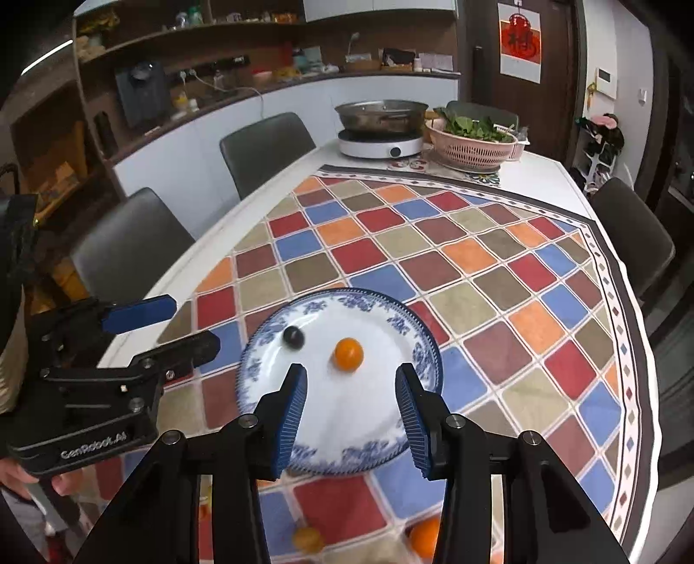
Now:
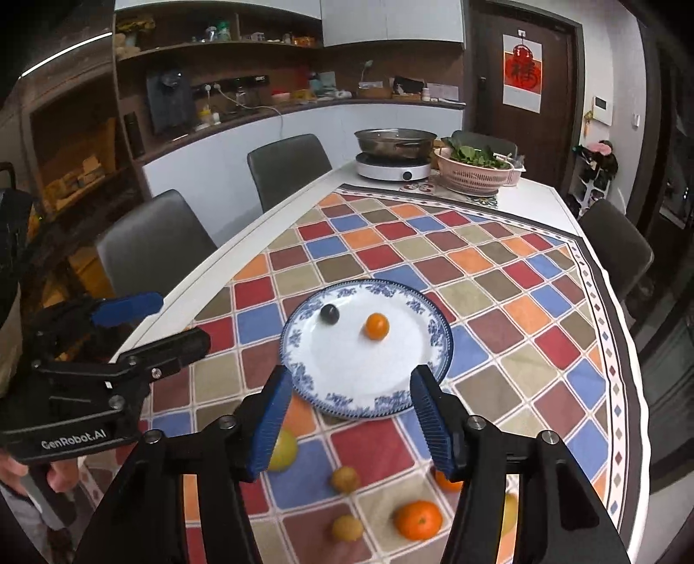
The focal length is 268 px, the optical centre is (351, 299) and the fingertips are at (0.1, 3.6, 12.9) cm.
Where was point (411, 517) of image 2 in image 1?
out of view
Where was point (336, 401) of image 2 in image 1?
[298, 452]
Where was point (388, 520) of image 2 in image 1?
out of view
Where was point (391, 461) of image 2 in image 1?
[361, 520]
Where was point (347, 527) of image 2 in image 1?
out of view
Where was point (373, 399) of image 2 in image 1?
[340, 451]
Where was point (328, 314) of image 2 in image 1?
[290, 339]
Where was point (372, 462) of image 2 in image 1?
[340, 520]
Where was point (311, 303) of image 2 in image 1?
[273, 323]
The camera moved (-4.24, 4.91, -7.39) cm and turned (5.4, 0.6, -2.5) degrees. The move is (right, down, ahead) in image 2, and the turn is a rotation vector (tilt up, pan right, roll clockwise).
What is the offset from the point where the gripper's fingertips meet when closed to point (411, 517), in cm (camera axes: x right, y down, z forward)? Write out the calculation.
Match in image 1: out of view, so can't triangulate
Estimated depth ~ 16.5 cm
Right of the camera ~ 5.1 cm
Down from the camera ~ 18.3 cm
From the fingertips = (right, down, depth) - fingertips = (5.1, 18.3, 16.5) - (0.1, 3.6, 12.9) = (5.0, 14.7, 3.6) cm
Between the fingers? no
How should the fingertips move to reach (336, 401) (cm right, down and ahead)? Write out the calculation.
Match in image 1: (298, 452)
Lens distortion: too large to triangulate
Estimated depth ~ 27.4 cm
Right of the camera ~ -1.5 cm
Down from the camera ~ 11.1 cm
From the fingertips = (right, down, depth) - fingertips = (-1.5, 11.1, 27.4) - (0.1, 3.6, 12.9) = (-1.6, 7.5, 14.5) cm
Between the fingers? no
